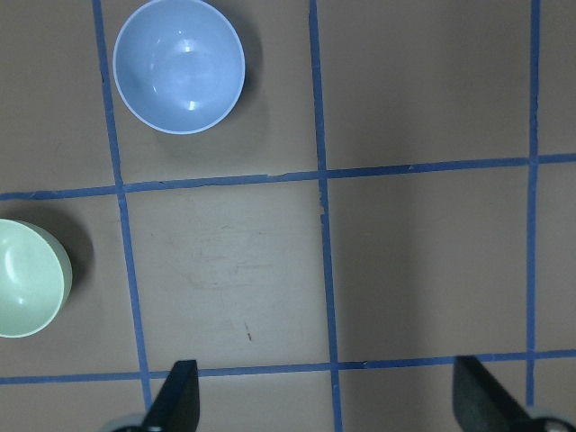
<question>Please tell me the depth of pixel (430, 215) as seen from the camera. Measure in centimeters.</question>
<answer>It's 49.2 centimeters away.</answer>
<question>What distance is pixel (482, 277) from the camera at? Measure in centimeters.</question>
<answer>50.1 centimeters or so.</answer>
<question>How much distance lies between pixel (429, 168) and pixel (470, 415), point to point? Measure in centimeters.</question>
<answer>approx 38.7 centimeters</answer>
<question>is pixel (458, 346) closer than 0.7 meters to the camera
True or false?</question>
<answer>True.</answer>
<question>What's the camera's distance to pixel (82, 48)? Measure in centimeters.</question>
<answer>Its depth is about 47.7 centimeters.</answer>
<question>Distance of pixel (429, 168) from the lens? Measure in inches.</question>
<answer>About 19.1 inches.</answer>
